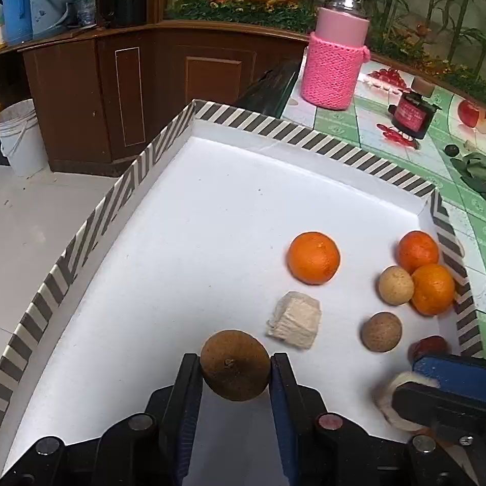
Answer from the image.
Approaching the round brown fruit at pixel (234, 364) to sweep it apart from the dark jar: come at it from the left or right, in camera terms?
right

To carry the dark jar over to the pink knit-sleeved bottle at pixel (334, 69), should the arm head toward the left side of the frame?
yes

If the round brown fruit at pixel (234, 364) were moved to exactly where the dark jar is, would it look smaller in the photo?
yes

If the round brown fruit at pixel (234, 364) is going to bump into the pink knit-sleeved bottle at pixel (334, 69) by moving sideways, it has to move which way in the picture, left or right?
right

